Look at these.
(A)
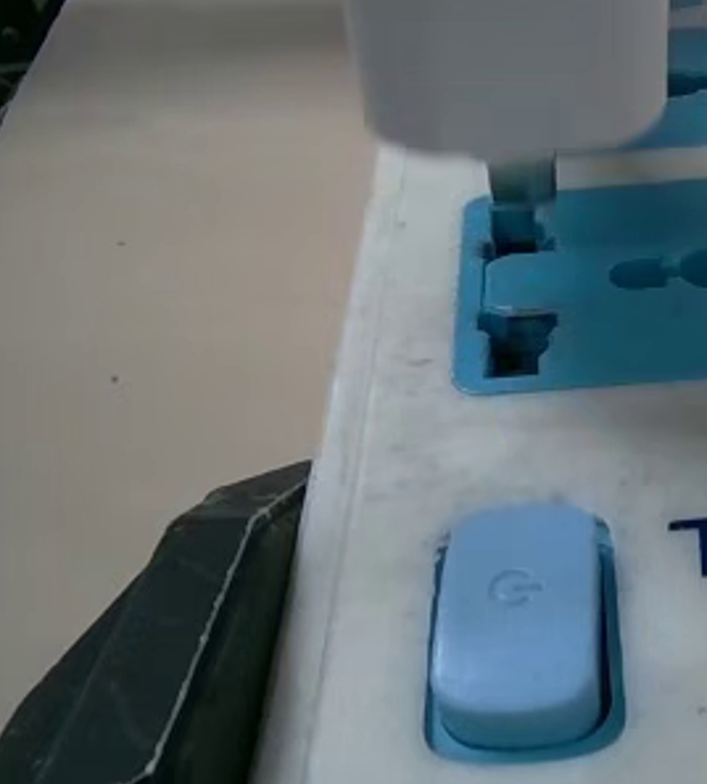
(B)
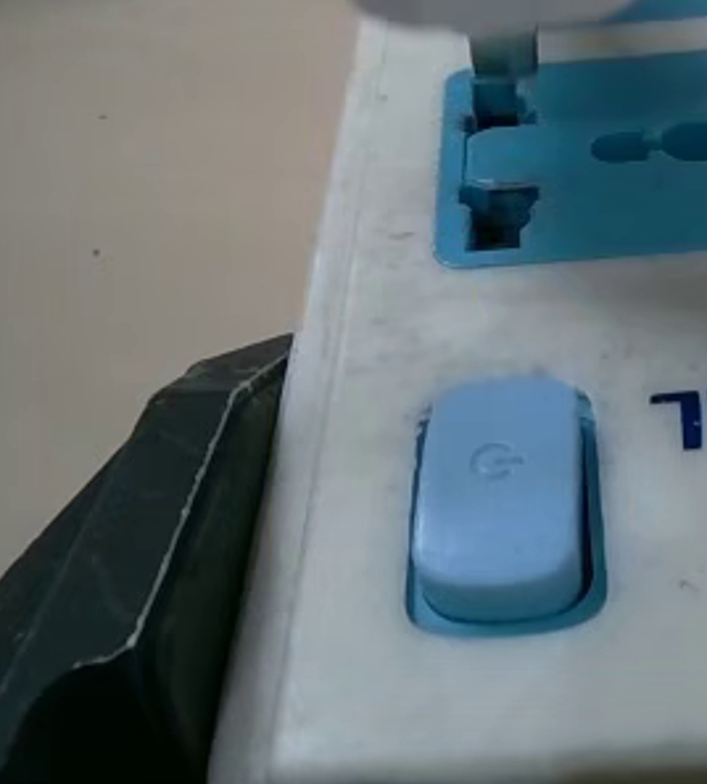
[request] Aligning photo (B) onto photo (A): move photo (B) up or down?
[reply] down
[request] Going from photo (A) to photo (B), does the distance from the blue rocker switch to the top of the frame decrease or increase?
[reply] decrease
